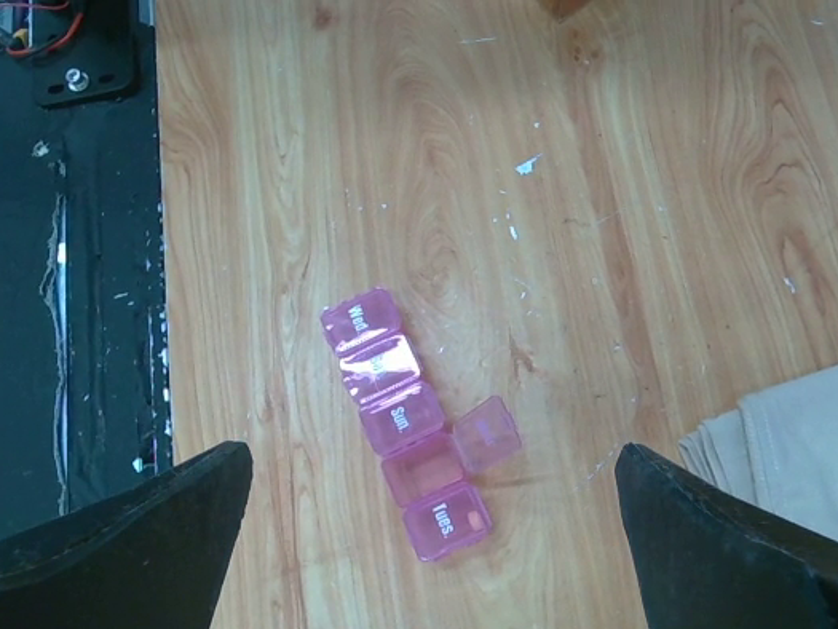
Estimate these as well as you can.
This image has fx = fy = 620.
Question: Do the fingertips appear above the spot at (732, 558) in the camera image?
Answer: Yes.

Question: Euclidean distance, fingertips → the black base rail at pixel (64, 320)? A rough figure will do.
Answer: About 33 centimeters straight-line.

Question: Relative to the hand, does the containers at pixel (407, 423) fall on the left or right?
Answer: For the containers at pixel (407, 423), it's left.

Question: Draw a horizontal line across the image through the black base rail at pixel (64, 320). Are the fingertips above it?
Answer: No.

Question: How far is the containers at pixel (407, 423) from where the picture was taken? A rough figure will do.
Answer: Roughly 32 centimeters.

